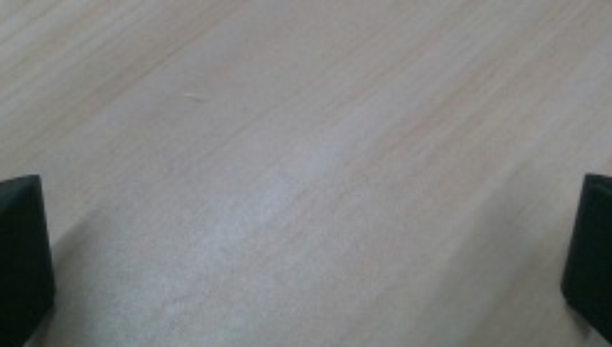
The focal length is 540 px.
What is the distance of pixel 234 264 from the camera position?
0.378 ft

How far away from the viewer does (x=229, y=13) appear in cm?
14.6

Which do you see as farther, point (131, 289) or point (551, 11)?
point (551, 11)

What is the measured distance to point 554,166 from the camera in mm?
131

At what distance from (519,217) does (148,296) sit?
83mm

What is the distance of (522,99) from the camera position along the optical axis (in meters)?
0.140

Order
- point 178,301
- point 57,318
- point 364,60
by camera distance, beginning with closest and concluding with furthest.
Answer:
point 57,318 < point 178,301 < point 364,60

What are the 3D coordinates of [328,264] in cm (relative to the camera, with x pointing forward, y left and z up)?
(11.7, -0.4, -2.0)

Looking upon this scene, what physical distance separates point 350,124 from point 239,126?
27 mm

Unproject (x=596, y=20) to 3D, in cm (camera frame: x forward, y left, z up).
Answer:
(15.5, -8.0, 4.3)

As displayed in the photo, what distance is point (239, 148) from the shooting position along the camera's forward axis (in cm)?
12.8

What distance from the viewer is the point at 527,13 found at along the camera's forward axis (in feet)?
0.504

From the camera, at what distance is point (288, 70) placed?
0.456 feet

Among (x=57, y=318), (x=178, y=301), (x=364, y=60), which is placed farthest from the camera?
(x=364, y=60)

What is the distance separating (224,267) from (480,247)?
56 millimetres

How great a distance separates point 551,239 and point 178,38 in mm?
103

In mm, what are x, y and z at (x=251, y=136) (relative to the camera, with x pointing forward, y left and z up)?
(130, 13, 9)

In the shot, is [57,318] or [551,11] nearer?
[57,318]

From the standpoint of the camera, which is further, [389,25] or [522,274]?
[389,25]

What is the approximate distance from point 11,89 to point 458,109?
0.114 meters

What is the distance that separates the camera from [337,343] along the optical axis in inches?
4.32

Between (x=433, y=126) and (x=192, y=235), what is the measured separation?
0.064m

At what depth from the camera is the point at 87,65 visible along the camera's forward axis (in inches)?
5.28
